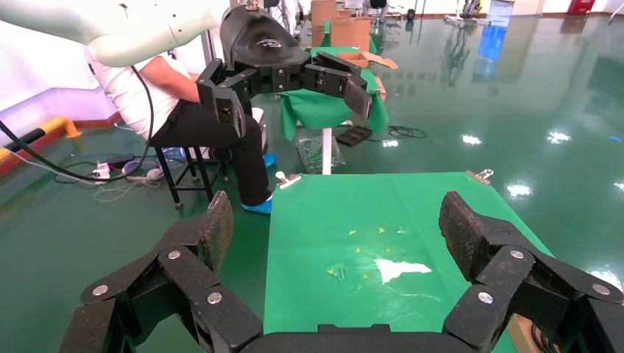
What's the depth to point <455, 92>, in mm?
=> Approx. 3598 mm
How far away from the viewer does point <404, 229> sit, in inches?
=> Approx. 29.0 in
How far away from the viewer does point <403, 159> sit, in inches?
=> Approx. 99.3 in
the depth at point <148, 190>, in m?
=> Approx. 2.188 m
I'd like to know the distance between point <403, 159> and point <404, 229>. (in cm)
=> Approx. 187.5 cm
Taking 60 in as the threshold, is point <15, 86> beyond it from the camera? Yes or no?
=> Yes
